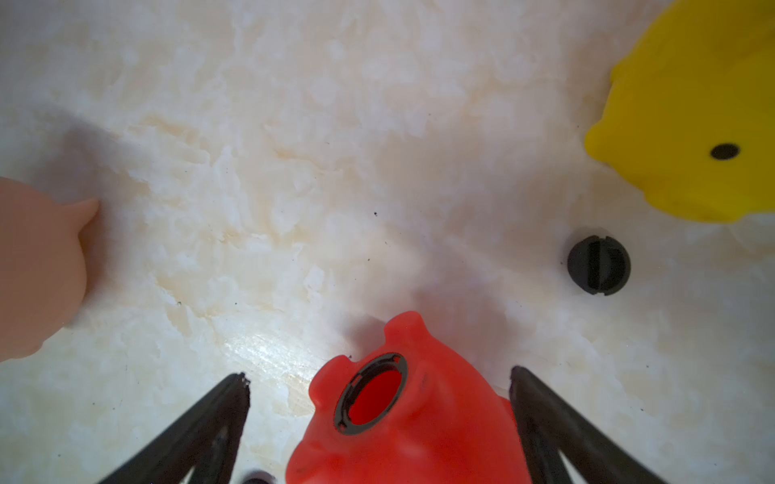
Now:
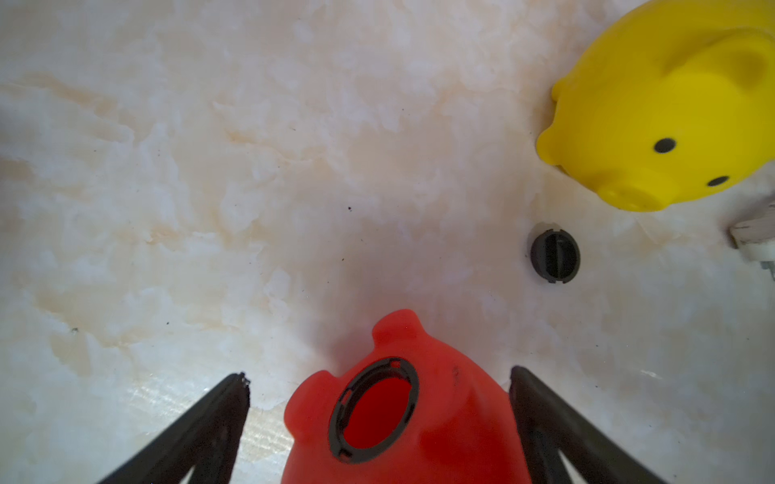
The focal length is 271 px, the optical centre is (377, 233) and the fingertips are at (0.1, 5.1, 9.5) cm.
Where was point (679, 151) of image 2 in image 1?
[744, 158]
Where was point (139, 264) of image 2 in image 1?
[216, 257]
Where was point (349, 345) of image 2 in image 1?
[370, 334]
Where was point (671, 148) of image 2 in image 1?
[733, 155]
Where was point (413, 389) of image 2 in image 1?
[401, 384]
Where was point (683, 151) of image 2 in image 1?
[749, 158]
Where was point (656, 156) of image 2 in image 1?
[714, 163]
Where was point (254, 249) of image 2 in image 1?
[296, 248]
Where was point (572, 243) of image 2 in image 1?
[621, 251]
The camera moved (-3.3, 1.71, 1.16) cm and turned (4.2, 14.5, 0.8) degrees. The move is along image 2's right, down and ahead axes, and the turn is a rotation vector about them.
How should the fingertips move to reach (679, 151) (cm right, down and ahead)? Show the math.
In image 1: (744, 158)
Lens distortion: small
Without the rotation = (744, 158) rotated by (-4.2, -14.5, -0.8) degrees = (593, 190)
Parallax in x = 593 − 679 = -86 px
Pixels from centre = 593 − 377 = 216 px
Depth = (focal length × move right − pixels from centre × move ahead) / parallax = (271 × (-3.3) − 216 × 1.16) / (-86) = (-894.3 − 250.56) / (-86) = -1144.86 / (-86) = 13.3 cm
Right of the camera ≈ 14.9 cm
Down from the camera ≈ -3.7 cm
Offset = (right, down, depth) − fingertips = (14.9, -3.7, 13.3) − (0.1, 5.1, 9.5) = (14.8, -8.8, 3.8) cm
Is that point where the fingertips would close? no
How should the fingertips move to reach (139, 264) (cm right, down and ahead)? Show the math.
In image 1: (216, 257)
Lens distortion: small
Without the rotation = (216, 257) rotated by (-4.2, -14.5, -0.8) degrees = (102, 288)
Parallax in x = 102 − 139 = -37 px
Pixels from centre = 102 − 377 = -275 px
Depth = (focal length × move right − pixels from centre × move ahead) / parallax = (271 × (-3.3) − (-275) × 1.16) / (-37) = (-894.3 − (-319)) / (-37) = -575.3 / (-37) = 15.5 cm
Right of the camera = (x − centre x) × depth / focal length = (139 − 377) × 15.5 / 271 = -13.6 cm
Down from the camera = (y − centre y) × depth / focal length = (264 − 233) × 15.5 / 271 = 1.8 cm
Offset = (right, down, depth) − fingertips = (-13.6, 1.8, 15.5) − (0.1, 5.1, 9.5) = (-13.7, -3.3, 6.0) cm
Is that point where the fingertips would close? no
